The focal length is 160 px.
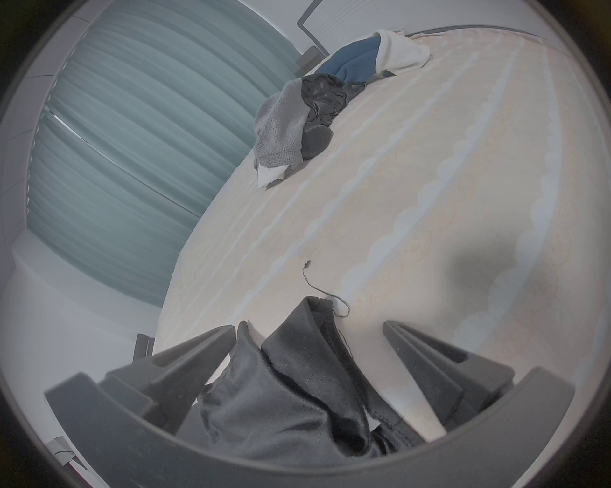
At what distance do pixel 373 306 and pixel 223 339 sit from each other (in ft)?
0.296

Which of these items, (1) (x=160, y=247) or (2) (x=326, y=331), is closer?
(2) (x=326, y=331)

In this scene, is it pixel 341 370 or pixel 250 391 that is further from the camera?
pixel 250 391

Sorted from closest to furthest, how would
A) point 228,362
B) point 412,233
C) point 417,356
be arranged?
point 417,356 → point 412,233 → point 228,362

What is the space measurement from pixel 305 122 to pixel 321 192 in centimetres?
15.9

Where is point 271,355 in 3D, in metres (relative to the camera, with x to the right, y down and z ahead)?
(-0.026, 0.087, 0.112)

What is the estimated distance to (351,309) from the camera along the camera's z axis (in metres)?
0.106

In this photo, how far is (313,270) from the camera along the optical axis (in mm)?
145

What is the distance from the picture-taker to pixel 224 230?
41.8 cm

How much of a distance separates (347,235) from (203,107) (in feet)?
5.017

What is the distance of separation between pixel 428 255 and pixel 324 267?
79 millimetres

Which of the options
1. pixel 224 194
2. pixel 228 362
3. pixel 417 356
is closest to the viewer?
pixel 417 356

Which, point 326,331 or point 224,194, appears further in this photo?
point 224,194

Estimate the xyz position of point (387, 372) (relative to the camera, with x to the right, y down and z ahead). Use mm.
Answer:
(46, 72, 72)

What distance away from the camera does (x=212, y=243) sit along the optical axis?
0.448 m

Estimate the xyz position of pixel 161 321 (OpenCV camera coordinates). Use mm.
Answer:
(-755, 408, 647)

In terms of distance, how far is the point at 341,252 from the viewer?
13.3cm

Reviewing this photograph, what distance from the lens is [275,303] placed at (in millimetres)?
156

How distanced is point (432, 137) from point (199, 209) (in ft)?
5.459

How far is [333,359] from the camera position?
3.29 inches

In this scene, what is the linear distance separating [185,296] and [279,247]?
0.449 metres

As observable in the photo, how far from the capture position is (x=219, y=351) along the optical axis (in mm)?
70

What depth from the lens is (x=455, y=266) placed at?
2.88 inches
